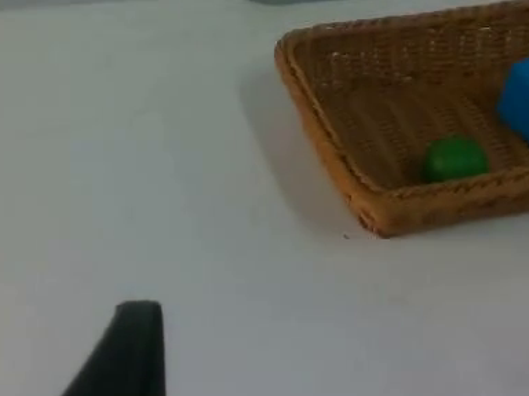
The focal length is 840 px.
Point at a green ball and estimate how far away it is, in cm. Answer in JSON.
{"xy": [453, 158], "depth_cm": 57.5}
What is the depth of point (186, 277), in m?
0.56
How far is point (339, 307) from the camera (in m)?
0.55
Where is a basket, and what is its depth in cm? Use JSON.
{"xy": [380, 87], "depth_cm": 68.4}
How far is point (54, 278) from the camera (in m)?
0.56
